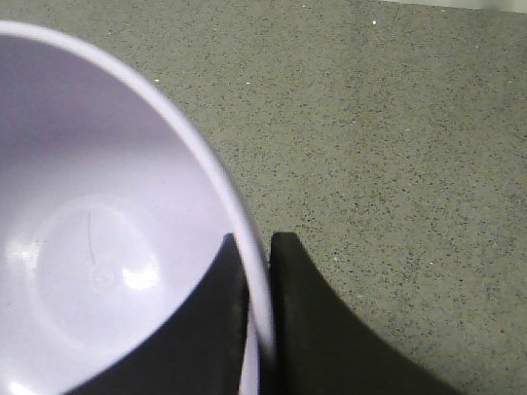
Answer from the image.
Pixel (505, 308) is 0.0 inches above the work surface.
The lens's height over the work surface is 16.1 inches.
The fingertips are 11.7 inches off the work surface.
